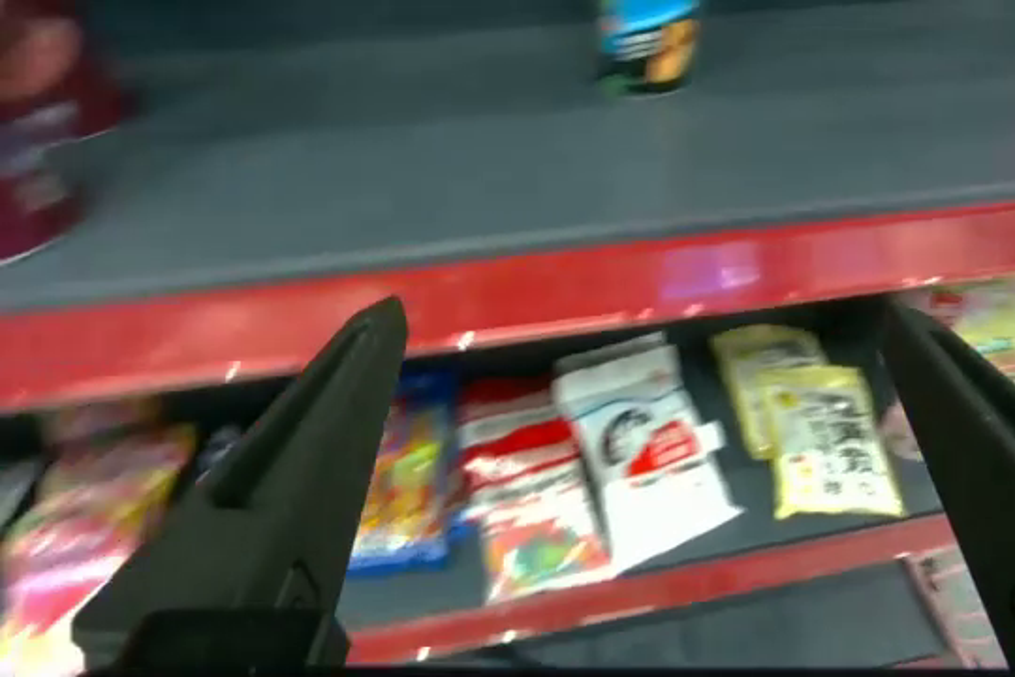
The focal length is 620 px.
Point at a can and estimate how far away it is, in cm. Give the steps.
Location: (649, 27)
Endpoints: (602, 47), (694, 47)
Apparent size = 694 − 602 = 92 px
Real size ≈ 5.9 cm
Depth = focal length × real size ÷ apparent size = 620 × 5.9 ÷ 92 = 39.8 cm
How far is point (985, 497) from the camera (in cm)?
9.5
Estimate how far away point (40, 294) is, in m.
0.27
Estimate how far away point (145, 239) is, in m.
0.30
